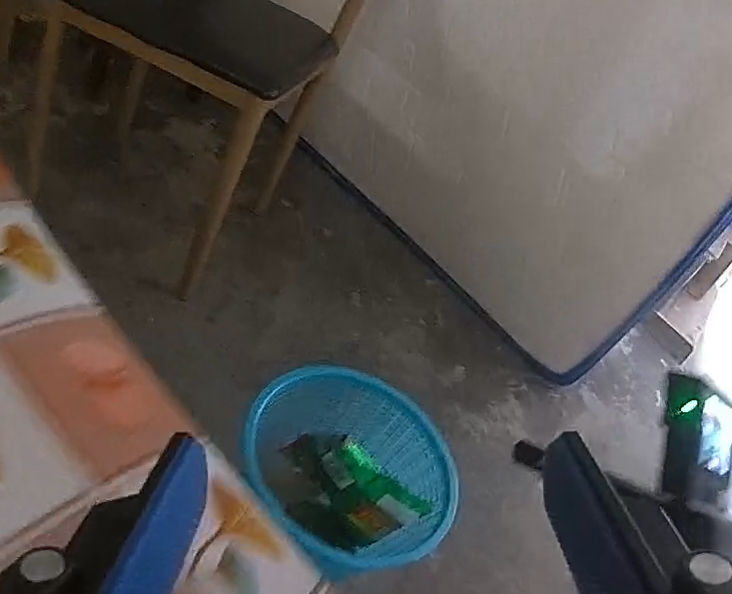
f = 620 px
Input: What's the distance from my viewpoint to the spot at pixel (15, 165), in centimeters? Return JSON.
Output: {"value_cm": 100.6}
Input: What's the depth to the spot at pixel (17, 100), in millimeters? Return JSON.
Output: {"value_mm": 1137}
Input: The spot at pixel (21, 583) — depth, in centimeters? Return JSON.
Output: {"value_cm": 6.8}
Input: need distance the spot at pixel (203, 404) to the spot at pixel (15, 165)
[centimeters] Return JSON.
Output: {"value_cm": 60.4}
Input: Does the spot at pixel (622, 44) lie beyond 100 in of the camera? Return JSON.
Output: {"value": false}
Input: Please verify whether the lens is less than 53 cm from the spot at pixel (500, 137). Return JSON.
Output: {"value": false}
